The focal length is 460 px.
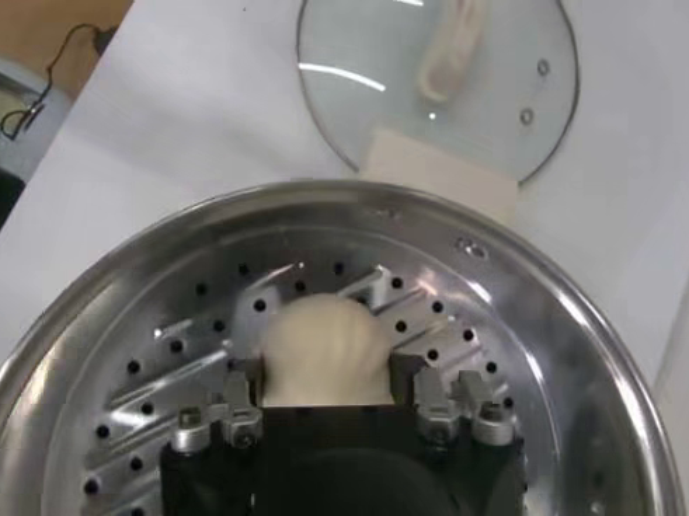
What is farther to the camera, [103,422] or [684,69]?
[684,69]

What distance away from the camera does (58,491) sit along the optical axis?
22.1 cm

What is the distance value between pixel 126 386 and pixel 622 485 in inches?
9.76

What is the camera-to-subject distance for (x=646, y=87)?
1.658 ft

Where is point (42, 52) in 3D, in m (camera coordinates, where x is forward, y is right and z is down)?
(1.084, -0.737, -0.502)

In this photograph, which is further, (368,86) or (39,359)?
(368,86)

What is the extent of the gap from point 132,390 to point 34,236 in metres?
0.220

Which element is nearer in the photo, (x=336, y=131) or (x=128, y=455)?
(x=128, y=455)

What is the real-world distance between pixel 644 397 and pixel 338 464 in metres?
0.153

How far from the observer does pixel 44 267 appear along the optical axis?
1.217 feet

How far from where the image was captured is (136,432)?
235 mm

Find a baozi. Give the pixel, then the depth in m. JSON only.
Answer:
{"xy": [322, 335], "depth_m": 0.226}

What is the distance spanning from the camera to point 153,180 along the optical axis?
1.300 ft

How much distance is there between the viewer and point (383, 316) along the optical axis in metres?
0.270

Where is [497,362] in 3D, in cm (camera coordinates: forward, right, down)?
(27.6, 9.0, 6.2)

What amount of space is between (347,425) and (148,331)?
13.6 cm

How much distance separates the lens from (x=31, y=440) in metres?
0.204

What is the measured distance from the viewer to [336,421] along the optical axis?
0.157m
